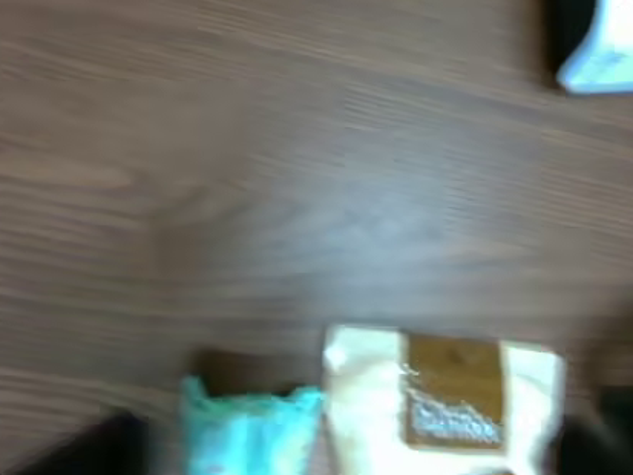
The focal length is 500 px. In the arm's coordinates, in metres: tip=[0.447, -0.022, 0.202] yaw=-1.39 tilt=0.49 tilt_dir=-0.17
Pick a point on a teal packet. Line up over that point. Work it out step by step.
Teal packet: pixel (250, 432)
Going straight down, the gripper lands at: (281, 315)
Error right in the picture ≈ -0.018 m
Error up in the picture ≈ -0.060 m
Picture right, in the arm's axes = (cos(yaw), sin(yaw)) = (cos(-1.39), sin(-1.39)) = (0.180, -0.984)
Picture up, in the arm's axes = (-sin(yaw), cos(yaw)) = (0.984, 0.180)
Move = error right × picture right + error up × picture up = -0.018 × (0.180, -0.984) + (-0.060) × (0.984, 0.180) = (-0.062, 0.007) m
New position = tip + move = (0.447, -0.022) + (-0.062, 0.007) = (0.385, -0.015) m
Distance to move = √((-0.062)² + 0.007²) = 0.062 m
Lined up to begin with (within 0.02 m)? 0.062 ≥ 0.02, so no
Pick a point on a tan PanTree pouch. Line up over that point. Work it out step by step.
Tan PanTree pouch: pixel (445, 403)
Going straight down, the gripper lands at: (281, 315)
Error right in the picture ≈ 0.094 m
Error up in the picture ≈ -0.050 m
Picture right, in the arm's axes = (cos(yaw), sin(yaw)) = (cos(-1.39), sin(-1.39)) = (0.180, -0.984)
Picture up, in the arm's axes = (-sin(yaw), cos(yaw)) = (0.984, 0.180)
Move = error right × picture right + error up × picture up = 0.094 × (0.180, -0.984) + (-0.050) × (0.984, 0.180) = (-0.032, -0.101) m
New position = tip + move = (0.447, -0.022) + (-0.032, -0.101) = (0.415, -0.123) m
Distance to move = √((-0.032)² + (-0.101)²) = 0.106 m
Lined up to begin with (within 0.02 m)? 0.106 ≥ 0.02, so no
